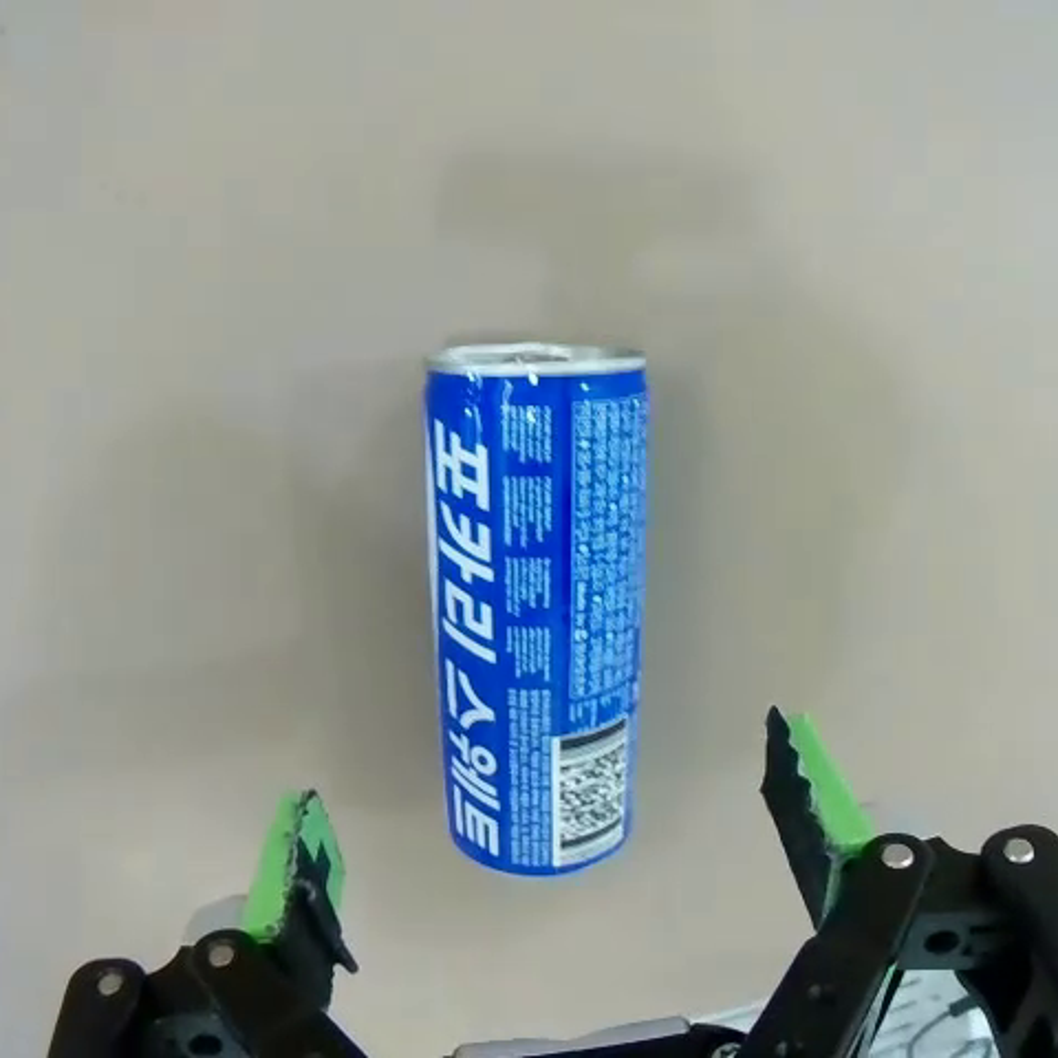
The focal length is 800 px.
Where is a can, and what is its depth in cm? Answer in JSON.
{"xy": [536, 428], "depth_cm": 15.6}
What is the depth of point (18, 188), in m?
0.18
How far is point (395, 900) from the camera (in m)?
0.26
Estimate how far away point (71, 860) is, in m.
0.26
